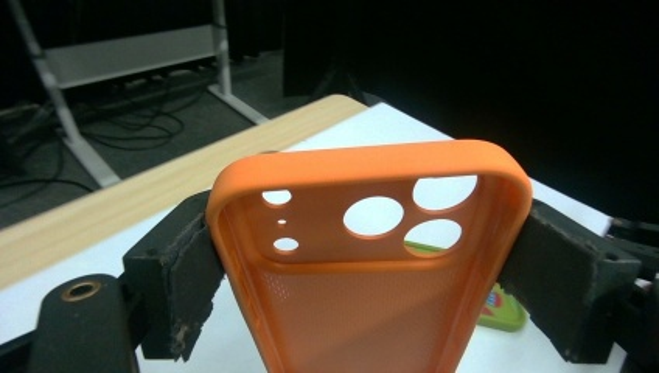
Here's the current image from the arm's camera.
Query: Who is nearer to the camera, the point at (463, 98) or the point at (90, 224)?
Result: The point at (90, 224).
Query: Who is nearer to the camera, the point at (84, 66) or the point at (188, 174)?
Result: The point at (188, 174).
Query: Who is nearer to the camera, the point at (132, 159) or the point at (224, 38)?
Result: The point at (132, 159).
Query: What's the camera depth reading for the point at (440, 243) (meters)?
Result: Approx. 0.374 m.
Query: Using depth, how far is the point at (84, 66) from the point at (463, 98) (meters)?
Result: Approx. 1.524 m.
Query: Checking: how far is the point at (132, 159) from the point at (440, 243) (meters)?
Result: Approx. 1.429 m.
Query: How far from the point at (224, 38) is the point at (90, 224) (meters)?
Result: Approx. 1.528 m.
